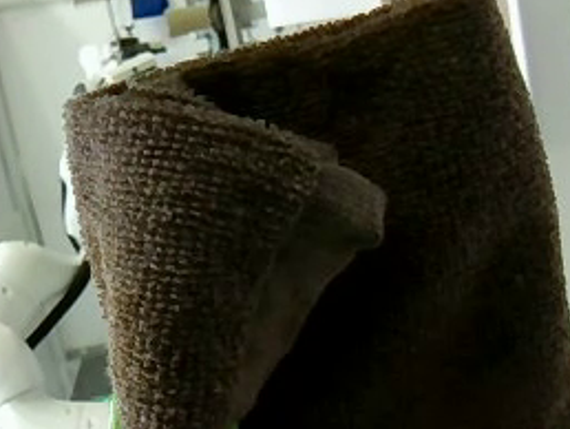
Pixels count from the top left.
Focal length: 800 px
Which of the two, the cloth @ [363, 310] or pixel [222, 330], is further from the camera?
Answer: cloth @ [363, 310]
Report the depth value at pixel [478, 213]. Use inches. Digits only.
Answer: 5.5
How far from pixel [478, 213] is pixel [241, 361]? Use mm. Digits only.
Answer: 49
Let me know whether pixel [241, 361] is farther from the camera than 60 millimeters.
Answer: yes
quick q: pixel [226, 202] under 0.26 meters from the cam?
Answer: yes
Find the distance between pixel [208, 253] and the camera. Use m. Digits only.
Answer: 0.118
